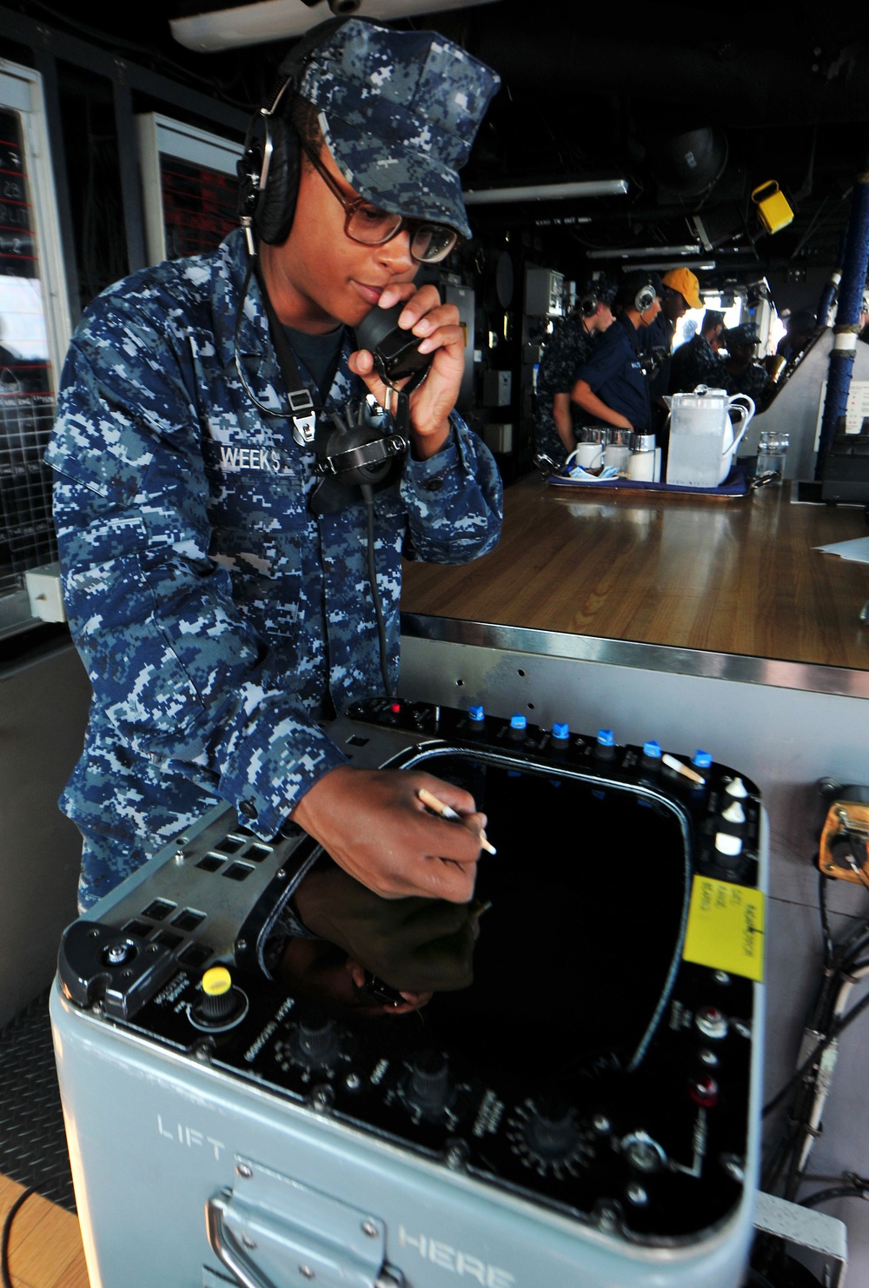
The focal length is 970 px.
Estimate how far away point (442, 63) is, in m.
0.800
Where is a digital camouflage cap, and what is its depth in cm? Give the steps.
Pixel: (401, 116)
Edges: (347, 21), (470, 235)
Size in pixels = sqrt((470 - 347)^2 + (235 - 21)^2) = 247 px
Real size ≈ 20.2 cm
Depth = focal length * real size / size in pixels = 970 * 20.2 / 247 = 79.3 cm
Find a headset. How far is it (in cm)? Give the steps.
Pixel: (277, 149)
Edges: (251, 253), (318, 23)
Size in pixels = sqrt((318 - 251)^2 + (253 - 23)^2) = 240 px
Real size ≈ 20.8 cm
Depth = focal length * real size / size in pixels = 970 * 20.8 / 240 = 84.1 cm
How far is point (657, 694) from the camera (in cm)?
104.4
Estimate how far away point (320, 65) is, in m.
0.809
